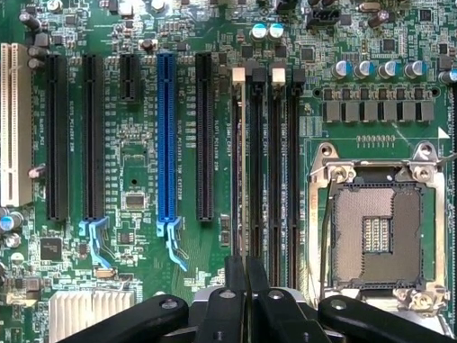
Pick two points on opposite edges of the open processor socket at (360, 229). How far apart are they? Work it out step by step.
Actual span ~ 7.7 cm
Endpoints: (308, 229), (444, 229)
Apparent span = 444 - 308 = 136 px
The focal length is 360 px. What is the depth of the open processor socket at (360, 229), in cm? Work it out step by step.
Depth = focal length * actual span / apparent span = 360 * 7.7 / 136 = 20.4 cm
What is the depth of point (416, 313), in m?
0.19
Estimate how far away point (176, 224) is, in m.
0.19
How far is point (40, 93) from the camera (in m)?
0.20
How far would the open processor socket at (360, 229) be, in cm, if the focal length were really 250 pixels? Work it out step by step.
Depth = focal length * actual span / apparent span = 250 * 7.7 / 136 = 14.2 cm
